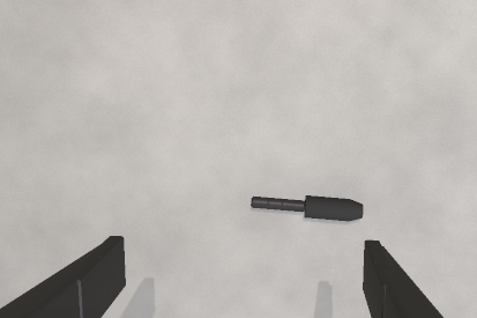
Work out how the tool tip must move in its own frame to touch the spot at (470, 56). Tell me briefly. Answer: It needs 11.2 centimeters right, 7.0 centimeters up and 10.6 centimeters forward.
Which direction, left or right, aligns the end effector with the plug at (314, 207)? Tell me briefly. Answer: Right, as far as I can tell.
Please tell me the depth of the plug at (314, 207) as seen from the camera. Tell me briefly. Answer: Approximately 24.2 centimeters.
